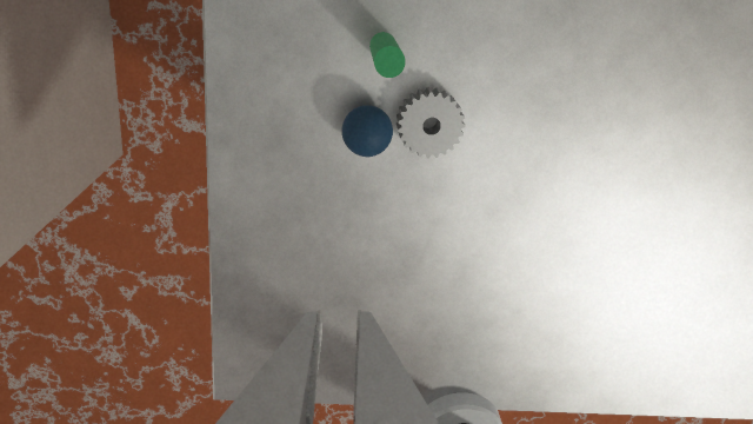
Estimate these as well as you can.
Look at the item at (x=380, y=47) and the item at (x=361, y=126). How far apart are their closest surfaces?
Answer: roughly 3 centimetres
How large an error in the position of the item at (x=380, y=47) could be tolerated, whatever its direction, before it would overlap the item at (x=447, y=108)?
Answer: roughly 3 centimetres
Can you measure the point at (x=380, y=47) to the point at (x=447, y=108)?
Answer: roughly 9 centimetres
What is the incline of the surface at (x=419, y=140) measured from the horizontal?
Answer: roughly 0 degrees
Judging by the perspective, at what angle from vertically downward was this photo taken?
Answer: roughly 25 degrees
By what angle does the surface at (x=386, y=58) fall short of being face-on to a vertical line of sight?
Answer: roughly 0 degrees
